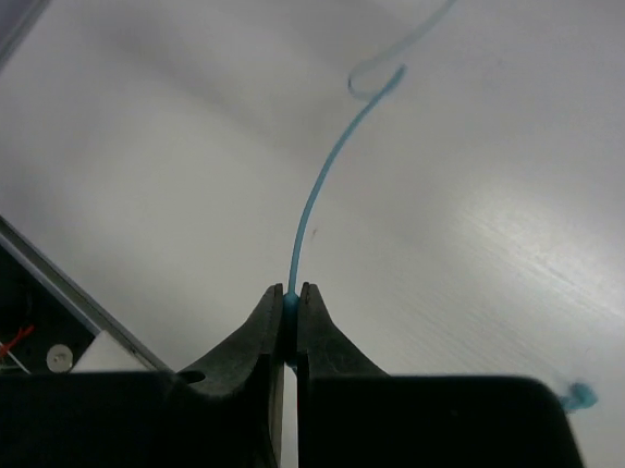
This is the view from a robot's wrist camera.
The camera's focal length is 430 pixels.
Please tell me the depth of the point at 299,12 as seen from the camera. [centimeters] approximately 43.1 centimeters
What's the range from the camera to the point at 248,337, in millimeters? approximately 96 millimeters
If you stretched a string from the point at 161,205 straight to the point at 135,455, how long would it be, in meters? approximately 0.426 meters
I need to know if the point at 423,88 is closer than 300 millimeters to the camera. no
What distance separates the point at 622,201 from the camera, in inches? approximately 13.8 inches
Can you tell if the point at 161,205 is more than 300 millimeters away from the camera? yes
